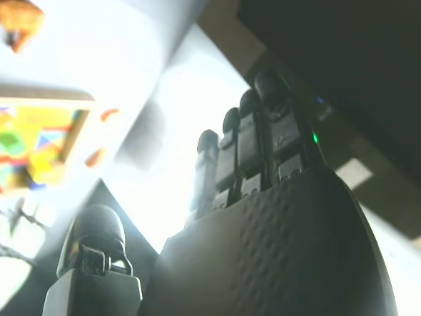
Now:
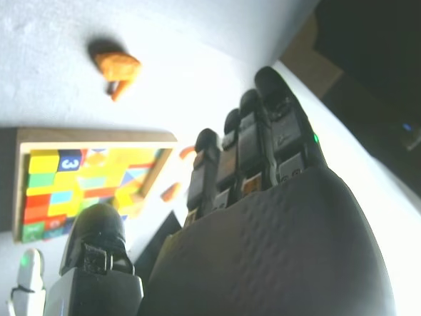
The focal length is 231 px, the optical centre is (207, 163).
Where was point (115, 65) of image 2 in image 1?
[13, 11]
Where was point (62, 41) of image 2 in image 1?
out of view
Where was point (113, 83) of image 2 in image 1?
[12, 32]
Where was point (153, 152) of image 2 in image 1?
[69, 113]
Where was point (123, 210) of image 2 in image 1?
[41, 176]
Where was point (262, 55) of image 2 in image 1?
[179, 17]
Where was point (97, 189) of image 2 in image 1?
[7, 153]
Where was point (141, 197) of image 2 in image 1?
[61, 162]
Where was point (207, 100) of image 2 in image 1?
[125, 60]
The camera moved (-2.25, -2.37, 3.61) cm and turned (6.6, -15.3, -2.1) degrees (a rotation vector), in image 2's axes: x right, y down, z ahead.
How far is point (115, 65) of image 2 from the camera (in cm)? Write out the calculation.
In image 1: (13, 11)
Lens distortion: too large to triangulate
Estimated depth ≈ 25.1 cm
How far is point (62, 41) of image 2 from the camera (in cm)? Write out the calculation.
In image 1: out of view, so can't triangulate
Estimated depth ≈ 22.6 cm
